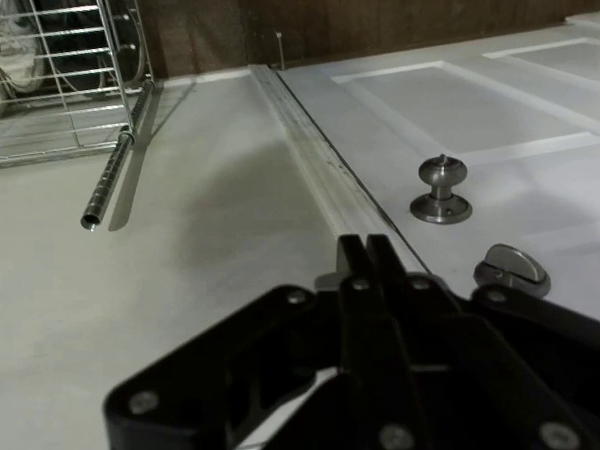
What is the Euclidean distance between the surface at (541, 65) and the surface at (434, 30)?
389 millimeters.

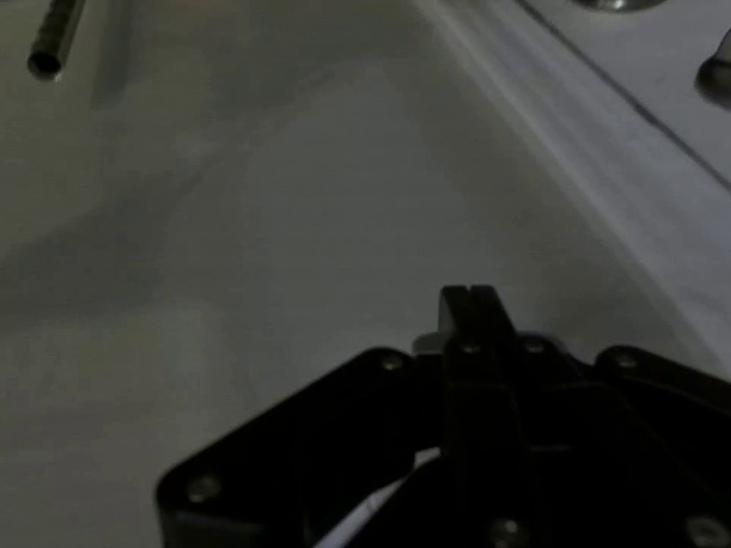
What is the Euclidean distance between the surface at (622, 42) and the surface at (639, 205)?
134 millimeters.

